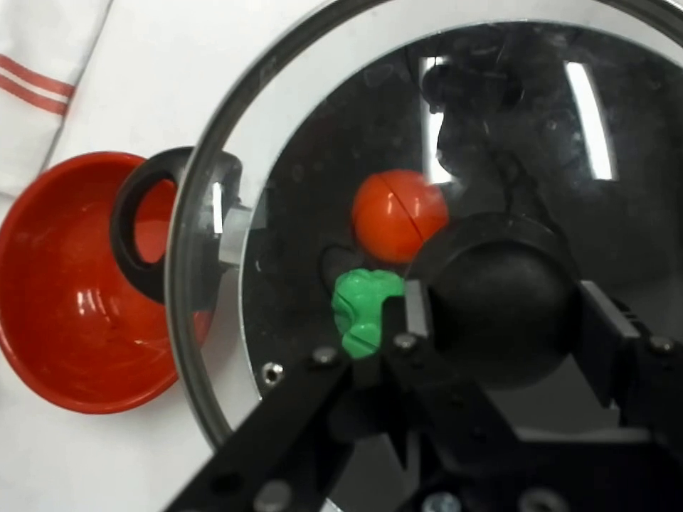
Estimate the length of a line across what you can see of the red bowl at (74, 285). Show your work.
Physical span: about 15.5 cm
Opposite edges: (55, 167), (94, 413)
Apparent span = sqrt((94 - 55)^2 + (413 - 167)^2) = 249 px
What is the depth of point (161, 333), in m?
0.369
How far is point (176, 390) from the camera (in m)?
0.368
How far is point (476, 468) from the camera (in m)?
0.081
